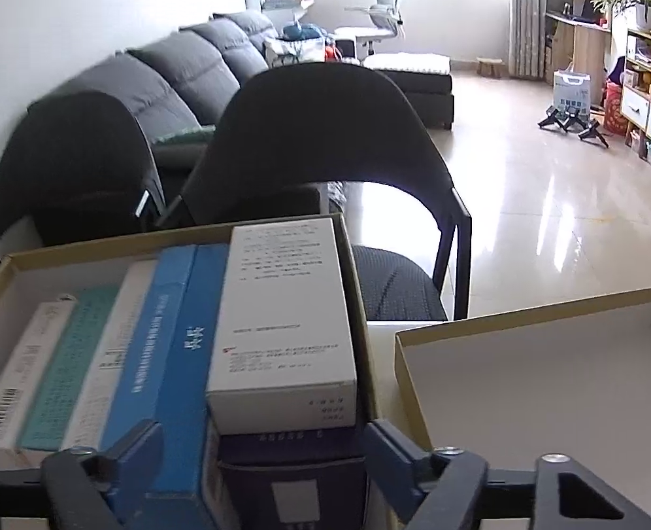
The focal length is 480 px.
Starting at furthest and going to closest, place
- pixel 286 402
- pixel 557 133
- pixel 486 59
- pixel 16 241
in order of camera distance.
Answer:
pixel 486 59, pixel 557 133, pixel 16 241, pixel 286 402

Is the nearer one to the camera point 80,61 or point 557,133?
point 80,61

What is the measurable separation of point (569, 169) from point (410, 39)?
2.278 meters

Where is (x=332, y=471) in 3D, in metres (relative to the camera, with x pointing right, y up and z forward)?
(0.004, -0.089, 0.199)

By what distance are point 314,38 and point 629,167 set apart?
6.745ft

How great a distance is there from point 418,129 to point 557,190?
166.2 cm

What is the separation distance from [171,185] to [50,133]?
31.3 centimetres

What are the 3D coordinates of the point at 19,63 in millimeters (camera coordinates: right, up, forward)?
(-815, 586, 1080)

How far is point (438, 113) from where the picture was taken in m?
2.786

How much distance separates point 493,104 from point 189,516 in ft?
11.984

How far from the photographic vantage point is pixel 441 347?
334 millimetres

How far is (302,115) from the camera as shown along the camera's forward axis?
90.4cm

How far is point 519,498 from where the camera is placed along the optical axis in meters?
0.077

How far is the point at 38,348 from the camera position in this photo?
0.862 ft

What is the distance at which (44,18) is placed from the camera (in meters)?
1.158

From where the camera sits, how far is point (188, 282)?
0.268 metres

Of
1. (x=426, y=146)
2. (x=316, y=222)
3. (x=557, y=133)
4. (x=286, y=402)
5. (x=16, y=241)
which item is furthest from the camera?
(x=557, y=133)

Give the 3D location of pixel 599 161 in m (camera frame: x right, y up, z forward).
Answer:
(1.622, 0.635, 2.519)

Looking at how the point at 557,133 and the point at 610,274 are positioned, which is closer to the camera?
the point at 610,274

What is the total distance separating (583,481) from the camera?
0.234 ft

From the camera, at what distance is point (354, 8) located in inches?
155.88

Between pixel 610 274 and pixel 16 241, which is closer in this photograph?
pixel 16 241

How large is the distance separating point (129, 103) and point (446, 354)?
4.460 feet
